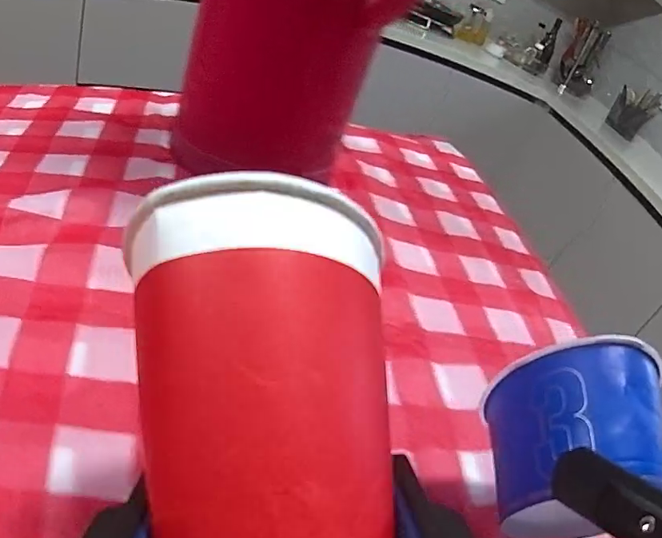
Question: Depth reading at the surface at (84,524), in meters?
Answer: In this image, the depth of the surface at (84,524) is roughly 0.144 m.

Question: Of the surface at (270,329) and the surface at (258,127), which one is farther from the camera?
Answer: Of the surface at (258,127) and the surface at (270,329), the one farther from the camera is the surface at (258,127).

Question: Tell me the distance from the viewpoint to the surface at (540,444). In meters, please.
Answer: The range from the camera to the surface at (540,444) is 0.144 m.

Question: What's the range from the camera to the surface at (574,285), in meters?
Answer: Relative to the camera, the surface at (574,285) sits at a depth of 1.551 m.

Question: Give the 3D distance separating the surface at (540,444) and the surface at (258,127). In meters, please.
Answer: The estimated distance from the surface at (258,127) to the surface at (540,444) is 0.254 m.

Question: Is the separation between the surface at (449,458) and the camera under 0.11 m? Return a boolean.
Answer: False

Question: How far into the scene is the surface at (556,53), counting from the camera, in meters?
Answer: The photo places the surface at (556,53) at a depth of 2.095 m.

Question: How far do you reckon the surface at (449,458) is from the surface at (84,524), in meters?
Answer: The Euclidean distance from the surface at (449,458) to the surface at (84,524) measures 0.171 m.

